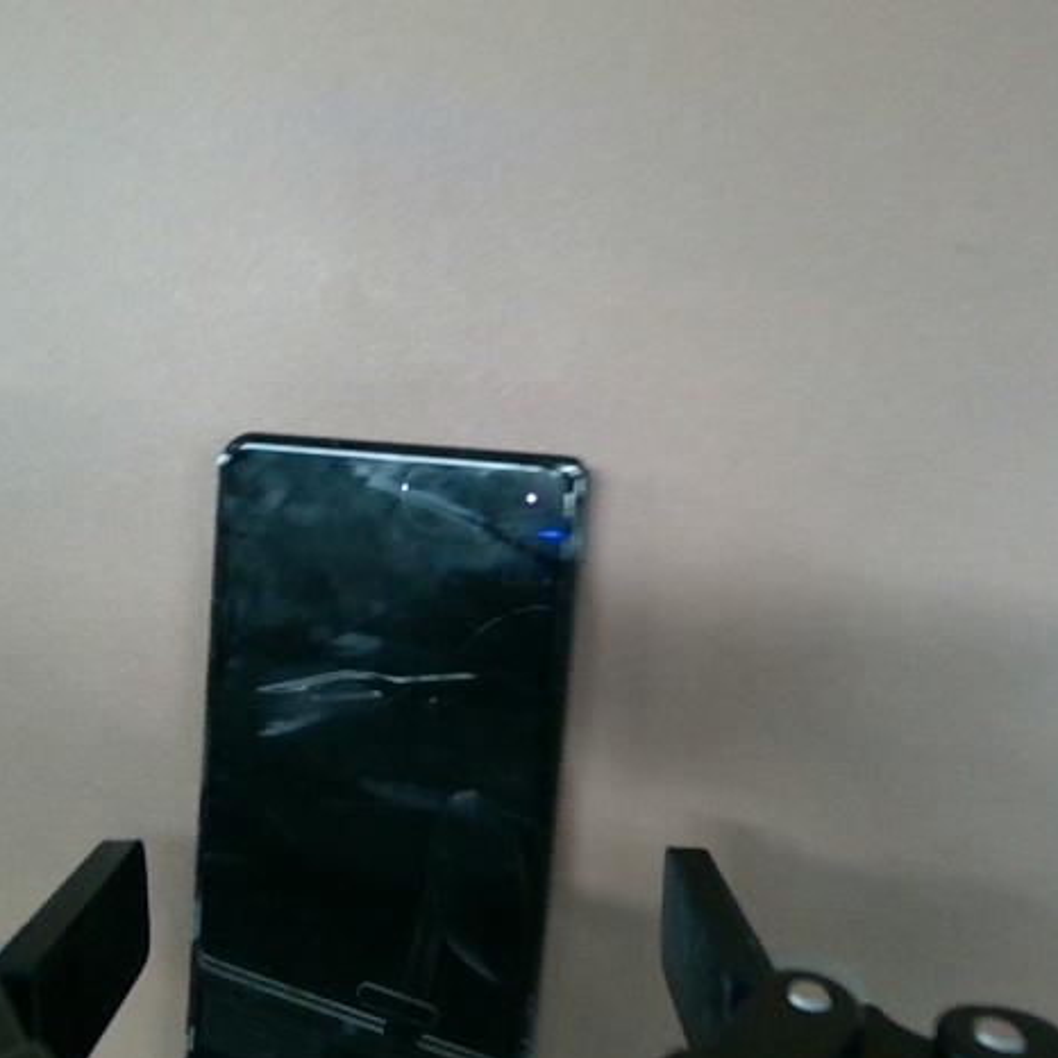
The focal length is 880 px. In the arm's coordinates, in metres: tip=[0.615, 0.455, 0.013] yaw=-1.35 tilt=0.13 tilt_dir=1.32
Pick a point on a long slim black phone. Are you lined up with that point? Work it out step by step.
Long slim black phone: at (389, 750)
Where the gripper would land: (422, 846)
Offset right in the picture ~ -0.006 m
Offset up in the picture ~ 0.020 m
Picture right, in the arm's axes = (cos(yaw), sin(yaw)) = (cos(-1.35), sin(-1.35)) = (0.219, -0.976)
Picture up, in the arm's axes = (-sin(yaw), cos(yaw)) = (0.976, 0.219)
Move = offset right * picture right + offset up * picture up = -0.006 * (0.219, -0.976) + 0.020 * (0.976, 0.219) = (0.018, 0.010) m
Target = tip + move = (0.615, 0.455) + (0.018, 0.010) = (0.633, 0.465) m
Distance to move = sqrt(0.018**2 + 0.010**2) = 0.021 m
Lined up (within 0.02 m)? 0.021 >= 0.02, so no
